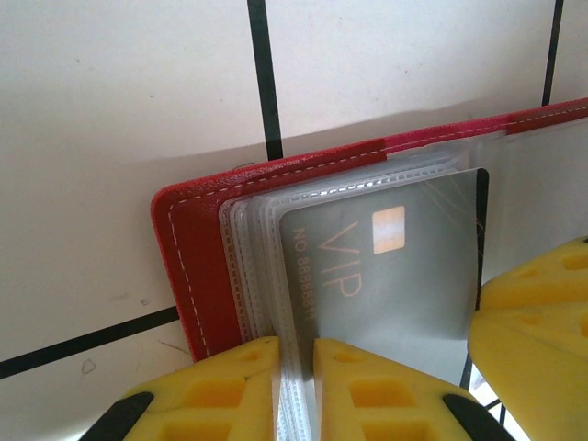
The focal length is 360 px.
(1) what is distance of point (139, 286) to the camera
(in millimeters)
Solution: It's 81 mm away.
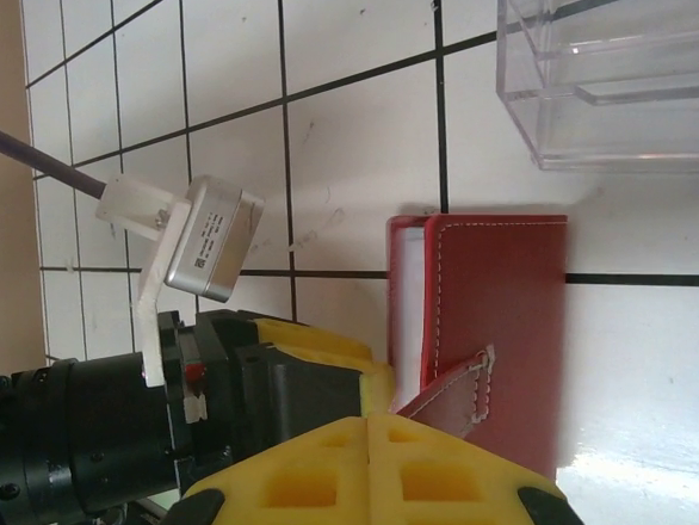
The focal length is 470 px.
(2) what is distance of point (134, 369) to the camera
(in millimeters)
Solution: It's 181 mm away.
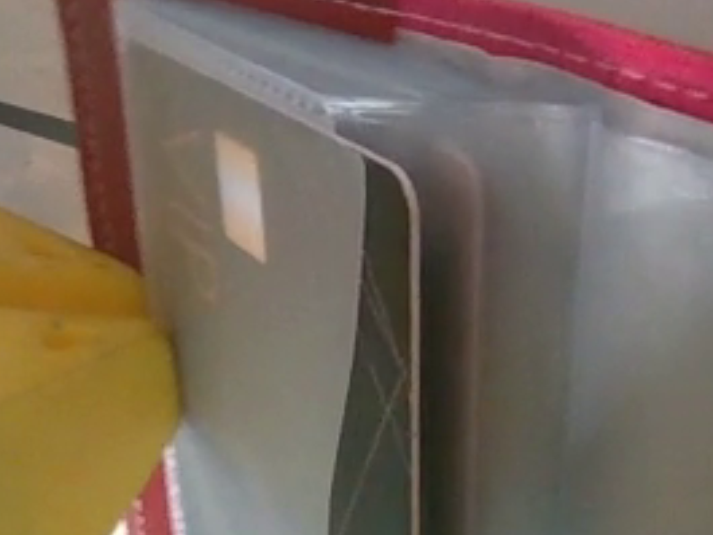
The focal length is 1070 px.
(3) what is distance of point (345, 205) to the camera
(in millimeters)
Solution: It's 91 mm away.
